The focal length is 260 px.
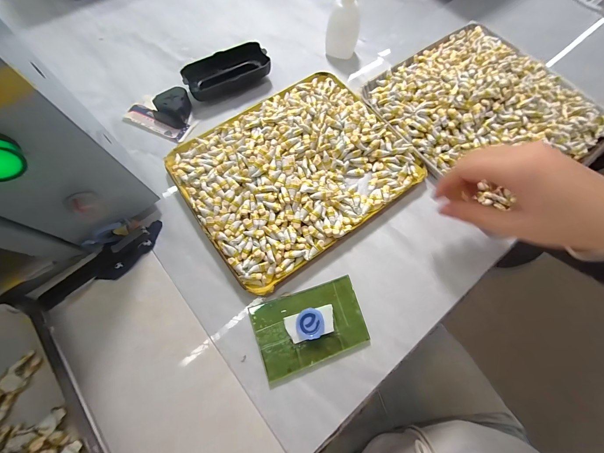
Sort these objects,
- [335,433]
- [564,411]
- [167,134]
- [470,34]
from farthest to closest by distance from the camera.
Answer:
[564,411] → [470,34] → [167,134] → [335,433]

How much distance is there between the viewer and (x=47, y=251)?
9.40 inches

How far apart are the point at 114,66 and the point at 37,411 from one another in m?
0.414

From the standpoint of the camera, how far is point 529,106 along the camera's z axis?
1.018ft

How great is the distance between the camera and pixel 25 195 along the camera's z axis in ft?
0.636

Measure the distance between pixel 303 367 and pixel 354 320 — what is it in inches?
2.53

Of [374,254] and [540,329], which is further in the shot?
[540,329]

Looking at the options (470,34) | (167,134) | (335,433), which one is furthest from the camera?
(470,34)

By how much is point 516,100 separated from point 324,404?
0.394m

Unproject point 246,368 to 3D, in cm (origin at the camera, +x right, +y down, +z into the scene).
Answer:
(-5.1, 13.1, 24.0)

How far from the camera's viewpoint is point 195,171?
29.1 centimetres

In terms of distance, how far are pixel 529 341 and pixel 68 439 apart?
1.228 m

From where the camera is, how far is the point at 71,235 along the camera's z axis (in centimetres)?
24.0

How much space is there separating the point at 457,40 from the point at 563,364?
3.539 ft

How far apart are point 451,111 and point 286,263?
26.6 centimetres

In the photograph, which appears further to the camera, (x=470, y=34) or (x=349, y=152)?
(x=470, y=34)

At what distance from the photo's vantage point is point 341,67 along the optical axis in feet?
1.215

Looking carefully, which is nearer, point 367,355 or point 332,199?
point 367,355

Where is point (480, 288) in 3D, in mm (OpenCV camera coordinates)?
(679, 236, 991)

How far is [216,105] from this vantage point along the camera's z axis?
1.135 feet

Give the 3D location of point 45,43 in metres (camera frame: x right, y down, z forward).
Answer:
(-0.374, -0.267, 0.379)

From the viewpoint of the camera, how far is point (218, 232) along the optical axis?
0.888 ft

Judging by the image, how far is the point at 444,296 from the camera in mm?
262
